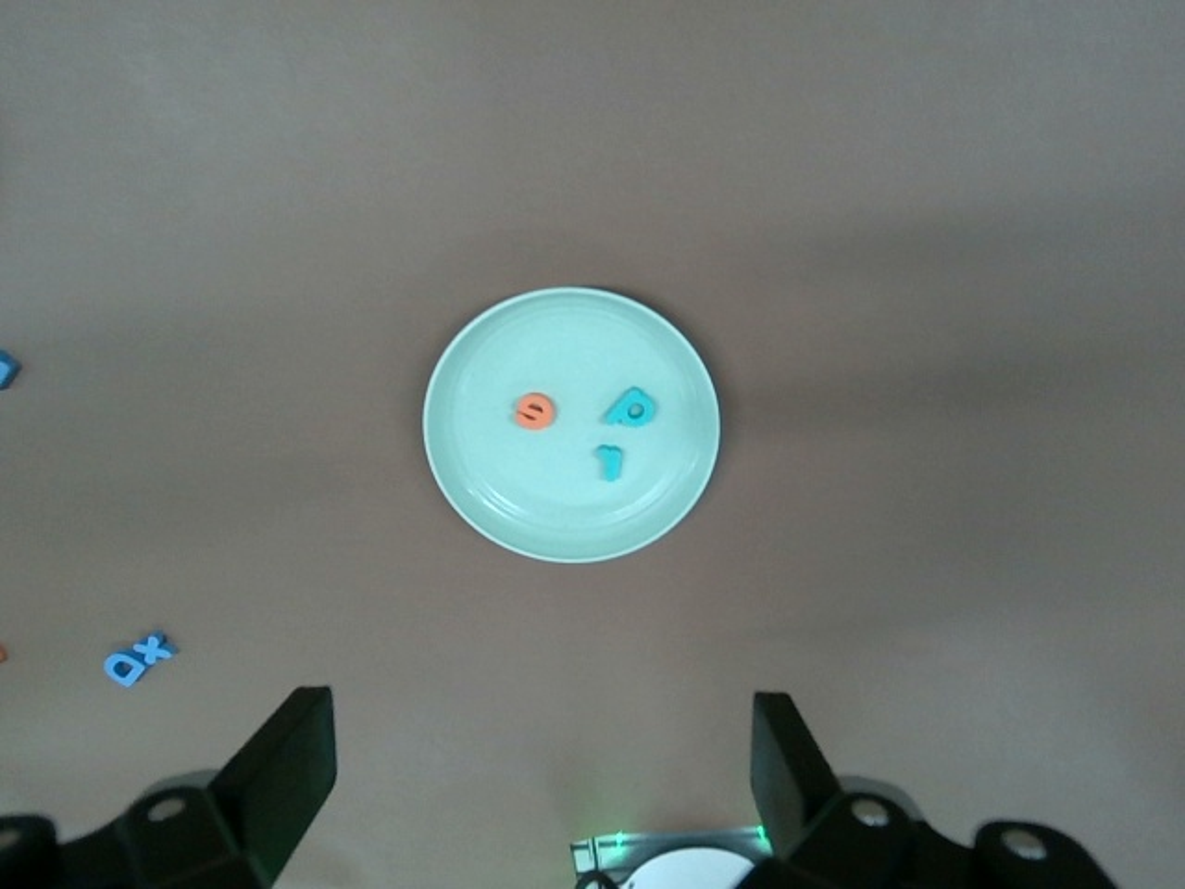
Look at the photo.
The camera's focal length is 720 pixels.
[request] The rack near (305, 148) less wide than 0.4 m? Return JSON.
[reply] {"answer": null}
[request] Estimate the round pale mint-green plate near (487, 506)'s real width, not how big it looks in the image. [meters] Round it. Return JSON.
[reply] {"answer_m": 0.20}
